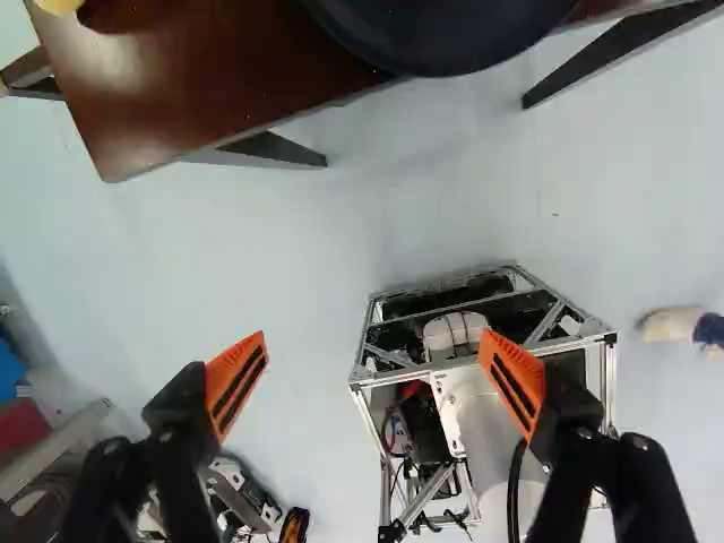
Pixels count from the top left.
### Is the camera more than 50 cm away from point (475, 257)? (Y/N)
Y

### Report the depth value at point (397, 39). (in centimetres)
20.0 cm

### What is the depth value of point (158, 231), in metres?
1.024 m

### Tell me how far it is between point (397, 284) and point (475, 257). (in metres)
0.291 m

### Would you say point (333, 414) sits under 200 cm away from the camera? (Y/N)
Y

